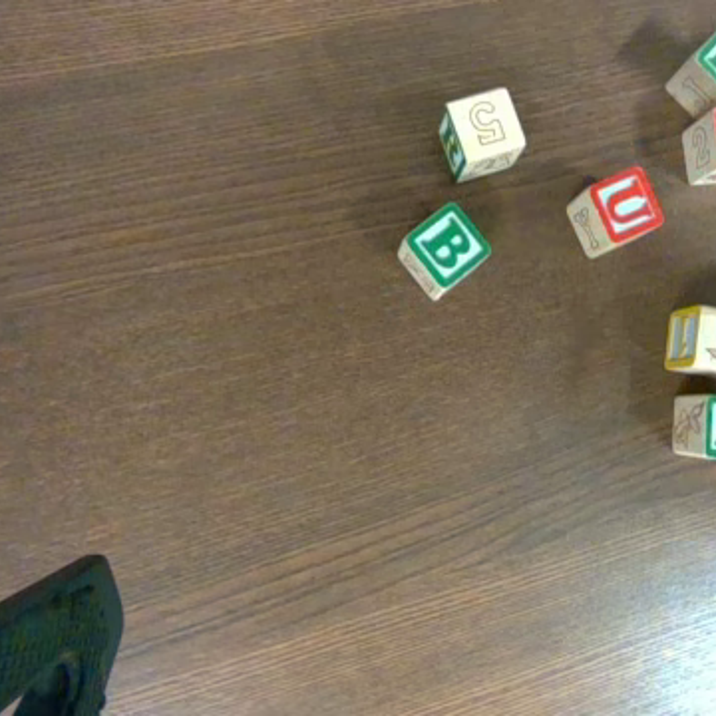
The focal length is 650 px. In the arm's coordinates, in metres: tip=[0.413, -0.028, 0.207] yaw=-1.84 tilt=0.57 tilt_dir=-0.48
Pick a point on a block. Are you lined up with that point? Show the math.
Block: pixel (482, 132)
Where the gripper would land: (379, 476)
Error right in the picture: about 0.043 m
Error up in the picture: about 0.159 m
Picture right, in the arm's axes = (cos(yaw), sin(yaw)) = (cos(-1.84), sin(-1.84)) = (-0.266, -0.964)
Picture up, in the arm's axes = (-sin(yaw), cos(yaw)) = (0.964, -0.266)
Move = error right * picture right + error up * picture up = 0.043 * (-0.266, -0.964) + 0.159 * (0.964, -0.266) = (0.142, -0.084) m
Goal = tip + move = (0.413, -0.028) + (0.142, -0.084) = (0.555, -0.112) m
Distance to move = sqrt(0.142^2 + (-0.084)^2) = 0.165 m
Lined up (within 0.02 m)? 0.165 >= 0.02, so no
